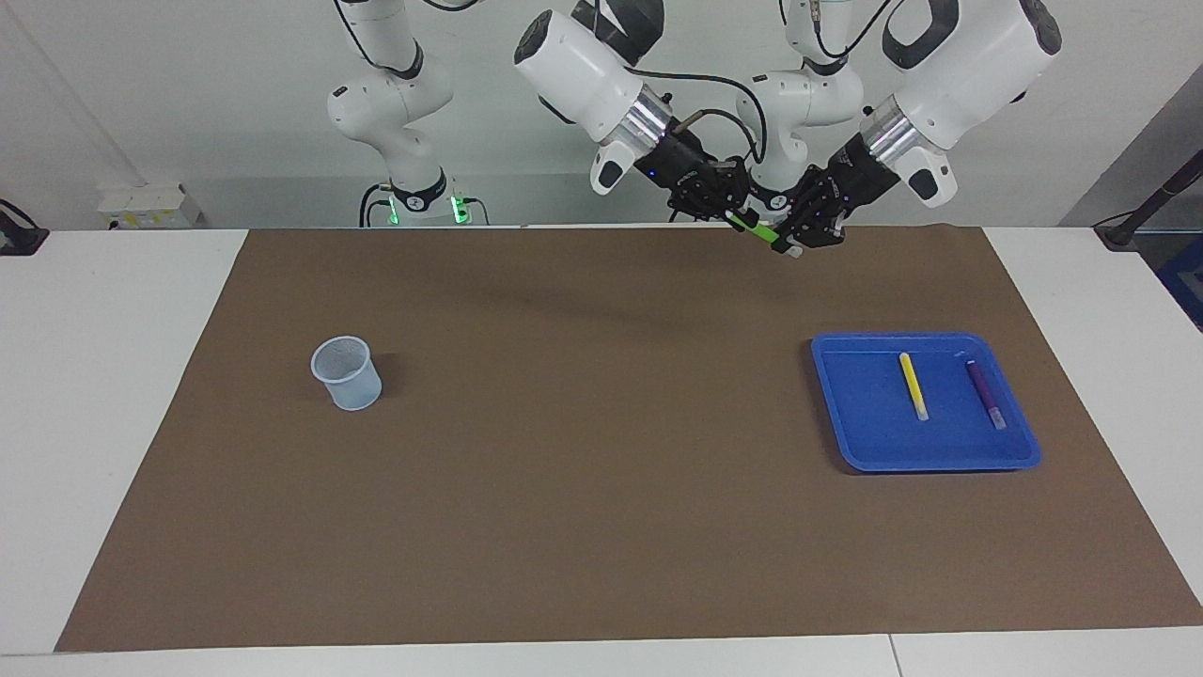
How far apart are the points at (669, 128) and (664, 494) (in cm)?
54.1
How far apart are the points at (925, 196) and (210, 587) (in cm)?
104.9
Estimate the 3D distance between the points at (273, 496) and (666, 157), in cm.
76.8
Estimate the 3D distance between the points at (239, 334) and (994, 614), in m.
1.306
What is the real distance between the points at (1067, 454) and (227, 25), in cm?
206.3
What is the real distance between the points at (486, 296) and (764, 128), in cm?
65.7
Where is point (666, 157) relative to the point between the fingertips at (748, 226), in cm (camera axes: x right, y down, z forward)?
-12.0, -6.1, -9.7
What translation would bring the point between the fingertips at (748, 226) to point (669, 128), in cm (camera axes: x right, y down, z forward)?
-11.8, -9.2, -10.4
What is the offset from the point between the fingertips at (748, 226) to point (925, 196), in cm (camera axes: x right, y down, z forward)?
15.3, -0.4, -14.7
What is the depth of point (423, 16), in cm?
148.3
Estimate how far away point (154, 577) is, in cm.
81.7
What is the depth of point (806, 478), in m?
0.922
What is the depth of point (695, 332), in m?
1.086
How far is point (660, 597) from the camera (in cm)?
81.7
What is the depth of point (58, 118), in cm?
165.9
